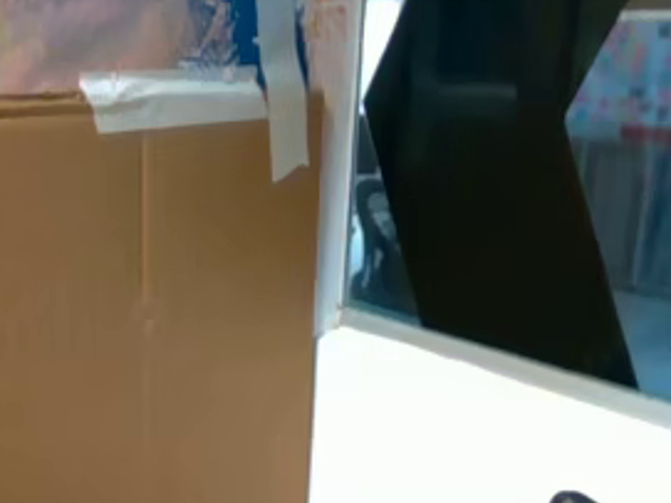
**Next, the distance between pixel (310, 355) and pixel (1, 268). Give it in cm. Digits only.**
37.1

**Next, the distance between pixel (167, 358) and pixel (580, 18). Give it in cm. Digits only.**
43.3

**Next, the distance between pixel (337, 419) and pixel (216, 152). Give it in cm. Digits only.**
33.4

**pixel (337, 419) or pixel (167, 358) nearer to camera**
pixel (167, 358)

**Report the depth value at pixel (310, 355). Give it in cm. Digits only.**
83.2

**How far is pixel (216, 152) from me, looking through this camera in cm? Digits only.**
67.6

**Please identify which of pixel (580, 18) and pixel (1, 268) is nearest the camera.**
pixel (1, 268)

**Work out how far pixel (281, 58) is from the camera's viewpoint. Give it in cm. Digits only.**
71.6

